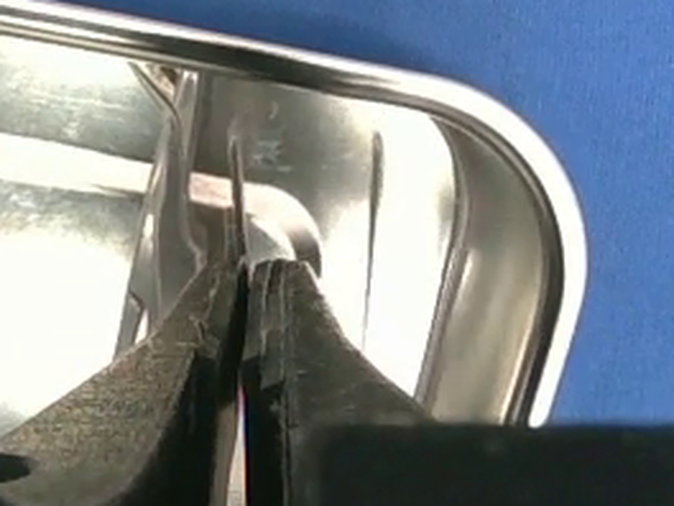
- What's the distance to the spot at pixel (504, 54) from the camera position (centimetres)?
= 17.8
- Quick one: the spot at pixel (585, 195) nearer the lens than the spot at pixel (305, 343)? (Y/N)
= N.
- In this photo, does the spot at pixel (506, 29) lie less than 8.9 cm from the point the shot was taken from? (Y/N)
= N.
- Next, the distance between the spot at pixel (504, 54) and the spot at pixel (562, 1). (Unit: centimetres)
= 1.4
